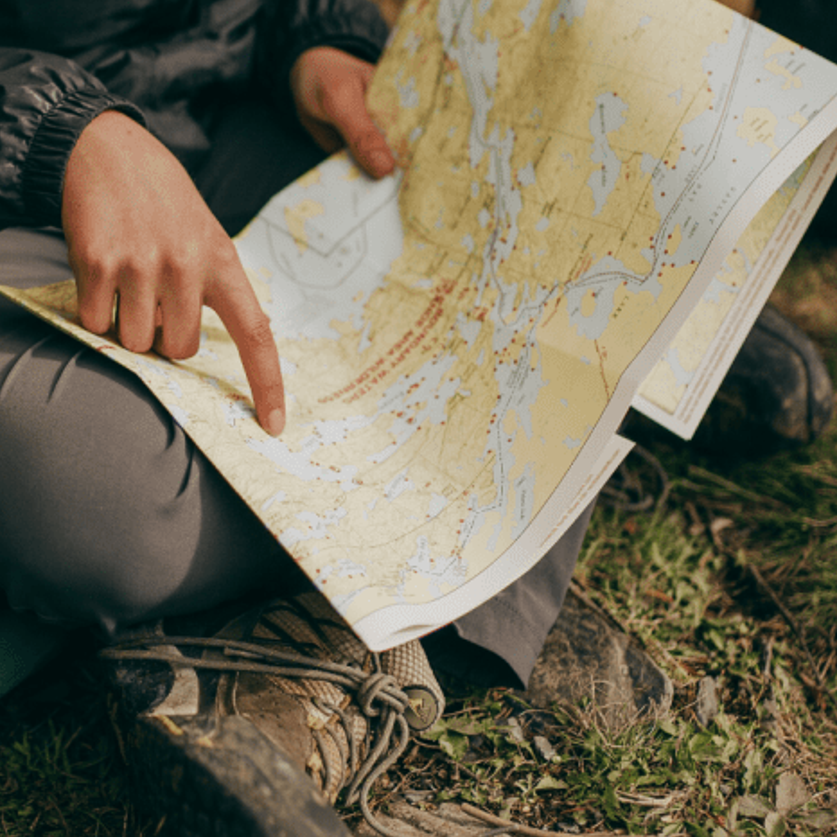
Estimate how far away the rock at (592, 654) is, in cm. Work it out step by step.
Edge pixels: (544, 643), (670, 706)
Actual size ≈ 11.2 cm
Size in pixels = √((670 − 544)² + (706 − 643)²) = 141 px
Focal length ≈ 1160 px
Depth = focal length × actual size ÷ size in pixels = 1160 × 11.2 ÷ 141 = 92.1 cm
